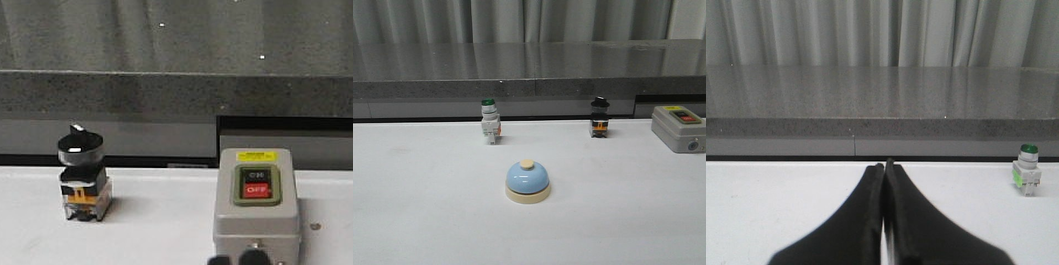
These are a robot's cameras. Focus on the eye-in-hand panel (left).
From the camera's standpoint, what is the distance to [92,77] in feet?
1.66

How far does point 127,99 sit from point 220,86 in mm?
83

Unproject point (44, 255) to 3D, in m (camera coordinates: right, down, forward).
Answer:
(-0.096, 0.090, 0.434)

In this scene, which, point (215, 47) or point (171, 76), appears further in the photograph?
point (215, 47)

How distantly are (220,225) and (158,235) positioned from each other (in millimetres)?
82

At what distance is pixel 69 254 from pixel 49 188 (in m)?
0.10

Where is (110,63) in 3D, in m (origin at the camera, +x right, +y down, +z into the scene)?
(-0.059, -0.062, 0.525)

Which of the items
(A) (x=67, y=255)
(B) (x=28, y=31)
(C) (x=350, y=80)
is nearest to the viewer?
(A) (x=67, y=255)

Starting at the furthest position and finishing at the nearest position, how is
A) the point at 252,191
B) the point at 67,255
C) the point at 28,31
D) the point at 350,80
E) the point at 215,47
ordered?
the point at 28,31
the point at 215,47
the point at 350,80
the point at 67,255
the point at 252,191

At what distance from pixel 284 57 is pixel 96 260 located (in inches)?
9.73

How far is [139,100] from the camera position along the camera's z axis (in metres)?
0.51

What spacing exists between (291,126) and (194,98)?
0.09m

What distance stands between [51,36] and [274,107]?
0.841 feet

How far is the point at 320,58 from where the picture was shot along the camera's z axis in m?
0.52

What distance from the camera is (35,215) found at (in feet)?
1.59

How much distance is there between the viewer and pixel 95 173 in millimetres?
453

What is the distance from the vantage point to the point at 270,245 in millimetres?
380

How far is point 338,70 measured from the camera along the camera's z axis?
1.590 ft

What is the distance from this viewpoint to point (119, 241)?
0.44 metres

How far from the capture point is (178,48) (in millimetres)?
564

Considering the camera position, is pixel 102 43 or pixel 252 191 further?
pixel 102 43

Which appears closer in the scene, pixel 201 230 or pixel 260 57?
pixel 201 230

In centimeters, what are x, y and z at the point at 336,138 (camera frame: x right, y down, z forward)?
(14.5, 0.5, 51.2)
